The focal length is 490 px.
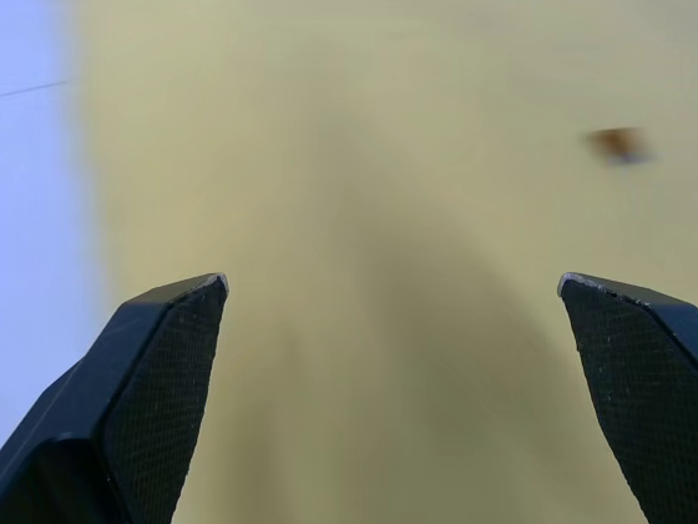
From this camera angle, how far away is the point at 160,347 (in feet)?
0.228

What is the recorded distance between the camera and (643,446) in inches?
2.93

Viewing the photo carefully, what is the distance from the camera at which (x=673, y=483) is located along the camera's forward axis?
0.068m

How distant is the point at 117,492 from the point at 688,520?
0.242 ft

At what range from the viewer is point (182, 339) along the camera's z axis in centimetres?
7.8

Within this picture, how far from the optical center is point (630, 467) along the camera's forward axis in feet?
0.255

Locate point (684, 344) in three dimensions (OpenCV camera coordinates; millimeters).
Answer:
(47, 11, 68)

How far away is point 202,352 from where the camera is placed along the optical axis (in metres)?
0.089

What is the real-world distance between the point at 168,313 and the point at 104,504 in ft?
0.086

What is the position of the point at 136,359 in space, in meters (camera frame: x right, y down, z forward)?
(-0.028, 0.013, 0.064)

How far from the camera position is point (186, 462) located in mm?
80

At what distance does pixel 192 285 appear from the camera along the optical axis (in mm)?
90

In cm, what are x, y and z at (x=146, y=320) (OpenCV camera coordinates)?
(-3.0, 0.8, 7.1)

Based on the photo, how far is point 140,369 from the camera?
6.4cm
